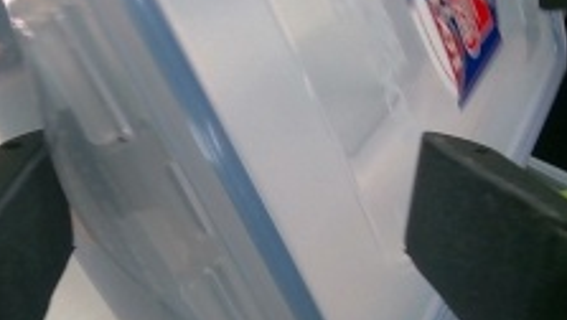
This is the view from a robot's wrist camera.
| the spot at (x=514, y=285) or the spot at (x=87, y=293) nearer camera | spot at (x=514, y=285) |
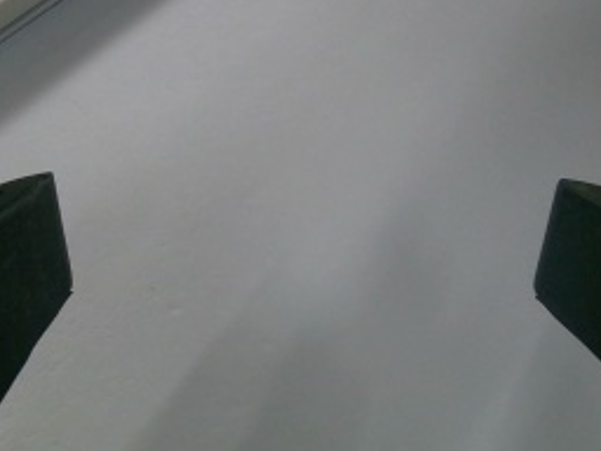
| the spot at (x=212, y=29) or the spot at (x=266, y=240) nearer camera | spot at (x=266, y=240) |
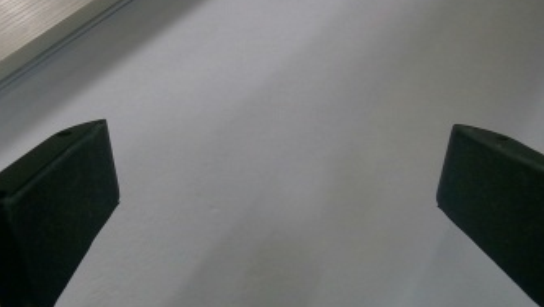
| the spot at (x=309, y=69) or the spot at (x=539, y=221) nearer camera | spot at (x=539, y=221) |
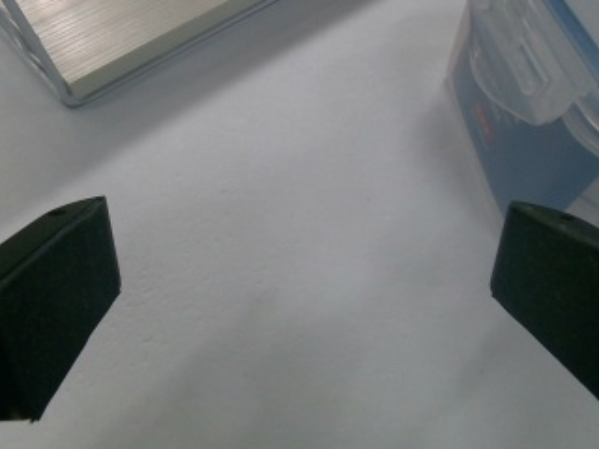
| the spot at (x=266, y=238) or the spot at (x=405, y=150) nearer camera | spot at (x=266, y=238) |
